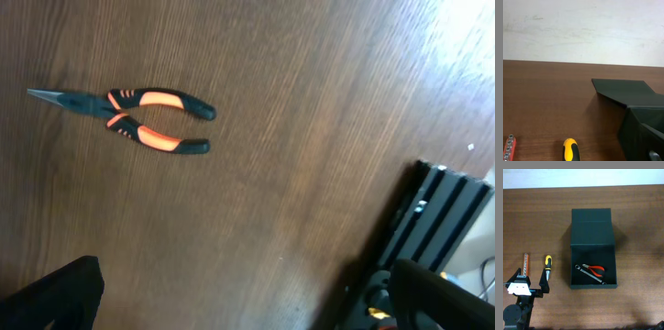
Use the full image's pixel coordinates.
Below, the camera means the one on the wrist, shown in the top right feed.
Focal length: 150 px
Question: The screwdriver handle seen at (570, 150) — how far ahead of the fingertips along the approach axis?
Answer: ~9.3 cm.

